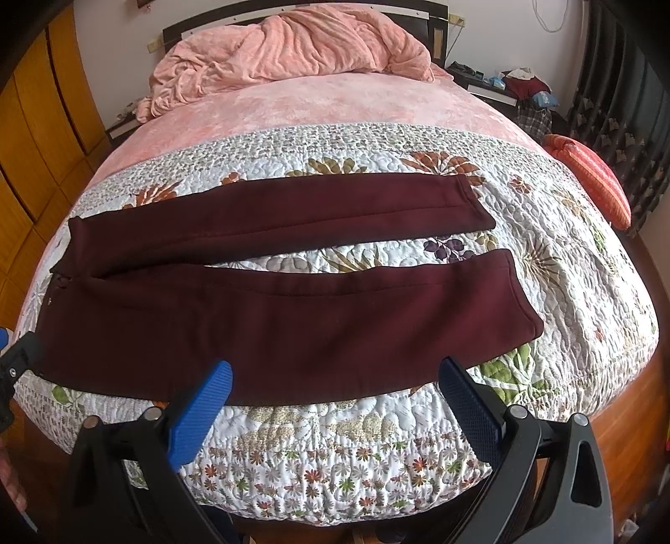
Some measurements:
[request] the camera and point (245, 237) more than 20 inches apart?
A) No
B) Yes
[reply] A)
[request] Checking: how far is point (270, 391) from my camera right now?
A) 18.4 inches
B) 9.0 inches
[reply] B)
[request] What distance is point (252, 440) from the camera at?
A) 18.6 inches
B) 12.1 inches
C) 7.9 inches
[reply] C)
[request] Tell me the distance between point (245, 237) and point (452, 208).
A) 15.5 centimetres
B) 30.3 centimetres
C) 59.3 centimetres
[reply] B)
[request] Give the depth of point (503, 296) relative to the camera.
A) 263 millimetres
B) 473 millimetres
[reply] A)
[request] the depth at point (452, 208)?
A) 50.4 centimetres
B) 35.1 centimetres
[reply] B)
